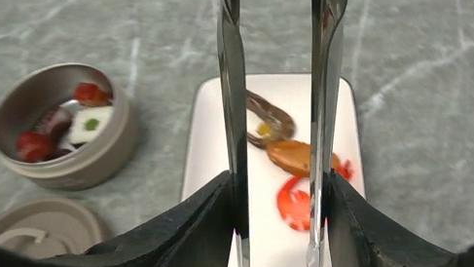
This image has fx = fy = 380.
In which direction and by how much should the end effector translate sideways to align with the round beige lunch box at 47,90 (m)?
0.236 m to the left.
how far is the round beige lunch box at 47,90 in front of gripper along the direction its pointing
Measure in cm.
18.7 cm.
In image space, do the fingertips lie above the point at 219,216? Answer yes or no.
Yes.
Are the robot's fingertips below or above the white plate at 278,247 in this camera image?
Above.
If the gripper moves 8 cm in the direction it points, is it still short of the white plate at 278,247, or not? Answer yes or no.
No.
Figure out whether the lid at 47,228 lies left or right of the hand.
Left.
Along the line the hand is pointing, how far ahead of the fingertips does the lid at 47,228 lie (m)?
0.063 m.
